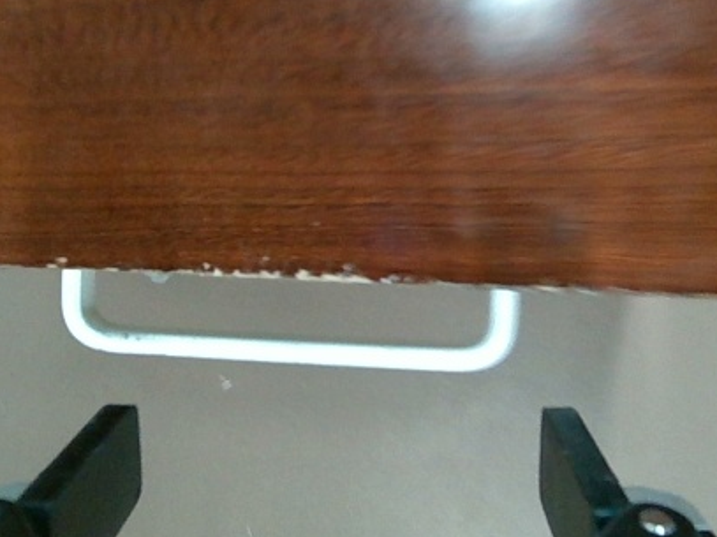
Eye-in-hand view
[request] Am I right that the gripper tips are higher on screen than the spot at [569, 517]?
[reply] yes
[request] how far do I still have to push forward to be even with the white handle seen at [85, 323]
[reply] 0.241 meters
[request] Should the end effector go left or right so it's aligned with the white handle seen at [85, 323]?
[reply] left
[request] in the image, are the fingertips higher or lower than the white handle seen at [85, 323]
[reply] lower
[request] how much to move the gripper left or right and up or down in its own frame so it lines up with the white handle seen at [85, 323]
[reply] 0.169 meters left, 0.042 meters down
